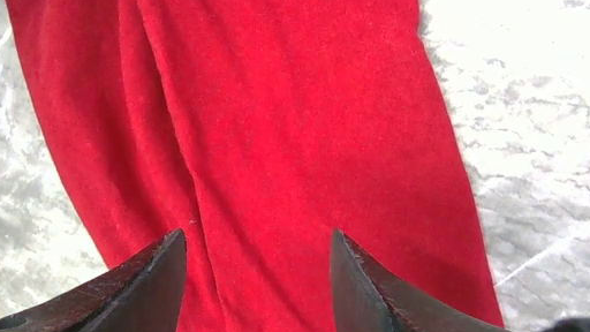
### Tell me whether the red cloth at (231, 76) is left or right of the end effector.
Left.

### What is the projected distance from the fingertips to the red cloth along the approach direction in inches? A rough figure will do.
4 inches.

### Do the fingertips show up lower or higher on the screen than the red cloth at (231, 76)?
Lower.

